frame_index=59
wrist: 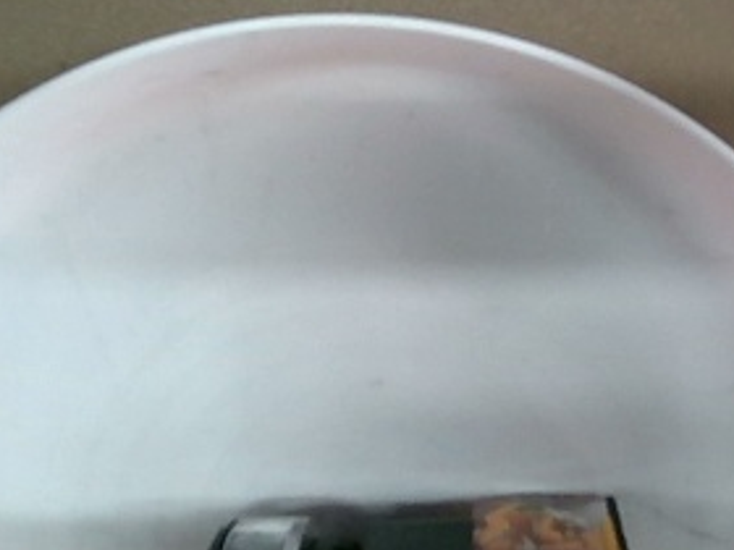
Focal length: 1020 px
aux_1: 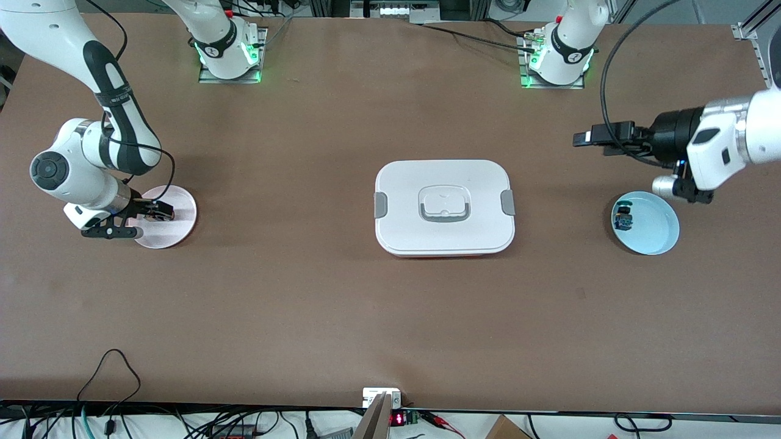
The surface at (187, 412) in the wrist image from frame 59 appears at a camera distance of 179 millimeters.
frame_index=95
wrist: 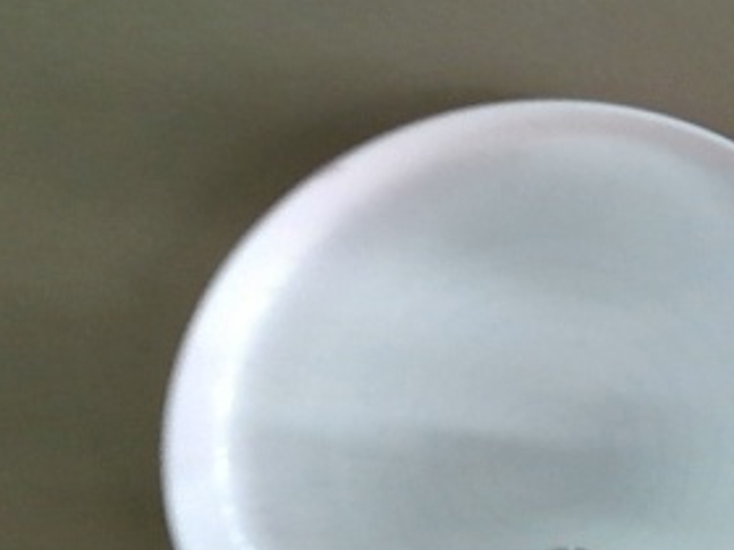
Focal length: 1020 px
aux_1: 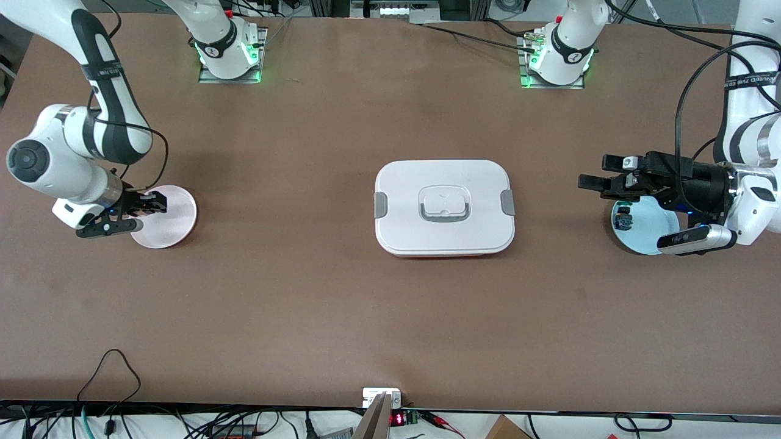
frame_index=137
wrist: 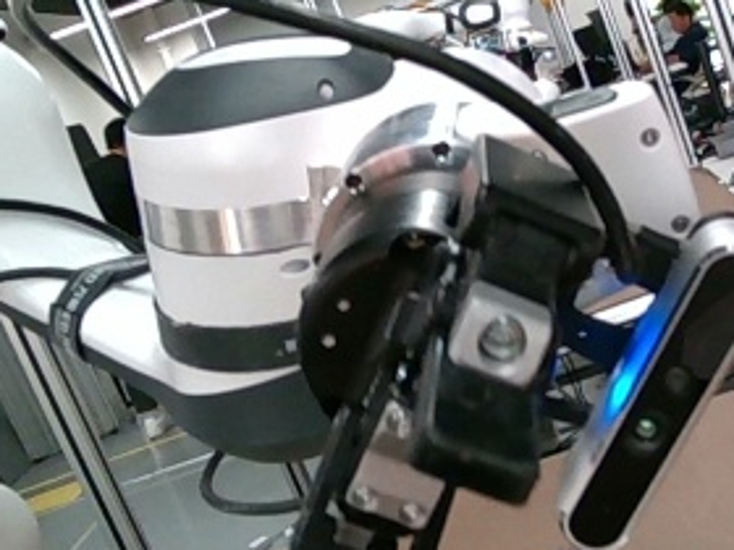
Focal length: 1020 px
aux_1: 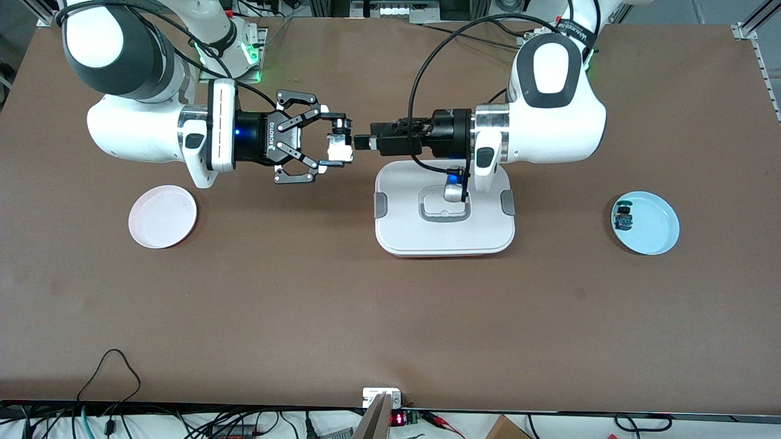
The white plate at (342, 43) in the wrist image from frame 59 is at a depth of 150 millimeters.
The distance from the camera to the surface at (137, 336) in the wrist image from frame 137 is 438 millimeters.
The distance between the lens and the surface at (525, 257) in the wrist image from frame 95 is 244 millimeters.
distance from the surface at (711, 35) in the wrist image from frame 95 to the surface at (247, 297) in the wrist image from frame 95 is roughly 125 millimeters
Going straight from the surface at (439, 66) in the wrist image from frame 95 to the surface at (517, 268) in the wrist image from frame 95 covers 52 millimeters.
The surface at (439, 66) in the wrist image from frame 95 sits 238 millimeters from the camera.
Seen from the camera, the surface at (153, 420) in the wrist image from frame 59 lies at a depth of 179 millimeters.
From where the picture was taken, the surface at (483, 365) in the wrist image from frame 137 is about 225 millimeters away.
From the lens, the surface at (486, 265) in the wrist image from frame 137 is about 229 millimeters away.
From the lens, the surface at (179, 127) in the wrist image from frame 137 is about 349 millimeters away.
